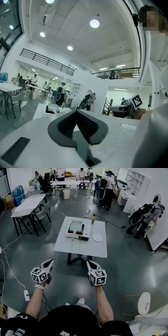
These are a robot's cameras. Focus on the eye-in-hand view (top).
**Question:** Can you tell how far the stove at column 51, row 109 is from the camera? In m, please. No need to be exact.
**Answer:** About 0.54m

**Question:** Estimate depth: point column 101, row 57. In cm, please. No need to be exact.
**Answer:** About 608cm

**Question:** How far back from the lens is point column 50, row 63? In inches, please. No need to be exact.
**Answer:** About 166in

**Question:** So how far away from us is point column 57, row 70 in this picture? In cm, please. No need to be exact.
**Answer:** About 457cm

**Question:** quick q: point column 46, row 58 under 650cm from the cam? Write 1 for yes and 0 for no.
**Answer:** 1

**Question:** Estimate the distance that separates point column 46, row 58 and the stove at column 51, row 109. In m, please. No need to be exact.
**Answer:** About 5.57m

